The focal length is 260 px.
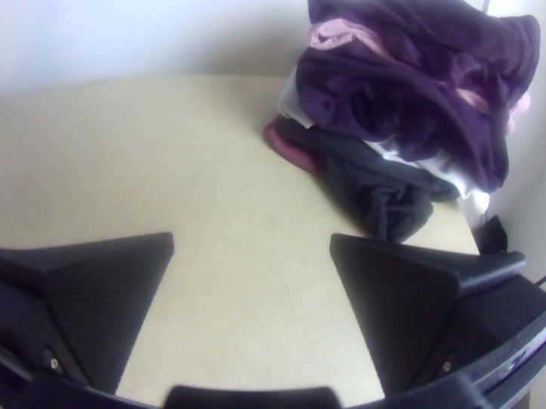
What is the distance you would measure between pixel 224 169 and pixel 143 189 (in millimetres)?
95

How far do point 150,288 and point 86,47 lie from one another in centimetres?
69.4

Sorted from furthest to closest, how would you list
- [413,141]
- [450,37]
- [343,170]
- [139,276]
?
1. [343,170]
2. [413,141]
3. [450,37]
4. [139,276]

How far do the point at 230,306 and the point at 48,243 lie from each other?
20.5 cm

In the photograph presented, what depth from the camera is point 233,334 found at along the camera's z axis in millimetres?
186

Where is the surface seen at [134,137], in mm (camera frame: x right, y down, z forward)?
(-189, -89, 312)

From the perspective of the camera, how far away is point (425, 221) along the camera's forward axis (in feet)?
0.847

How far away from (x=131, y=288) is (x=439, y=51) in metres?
0.283

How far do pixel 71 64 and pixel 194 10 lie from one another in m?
0.381

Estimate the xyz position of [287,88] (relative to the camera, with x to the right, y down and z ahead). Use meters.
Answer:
(0.019, -0.140, 0.294)

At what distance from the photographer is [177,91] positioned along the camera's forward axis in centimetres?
39.6

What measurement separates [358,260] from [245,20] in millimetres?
559

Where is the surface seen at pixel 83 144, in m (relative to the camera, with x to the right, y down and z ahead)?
(-0.272, -0.079, 0.294)

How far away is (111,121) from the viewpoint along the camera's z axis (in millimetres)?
331

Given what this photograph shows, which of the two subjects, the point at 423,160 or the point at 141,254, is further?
the point at 423,160

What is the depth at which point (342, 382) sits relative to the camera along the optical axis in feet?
0.549

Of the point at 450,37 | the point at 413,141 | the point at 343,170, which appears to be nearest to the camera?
the point at 450,37

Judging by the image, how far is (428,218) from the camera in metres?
0.275

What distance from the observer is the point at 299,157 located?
303 millimetres

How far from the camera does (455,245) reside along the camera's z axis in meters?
0.254

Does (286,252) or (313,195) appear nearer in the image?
(286,252)

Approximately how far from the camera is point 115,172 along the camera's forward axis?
10.68 inches

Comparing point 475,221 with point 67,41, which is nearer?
point 475,221
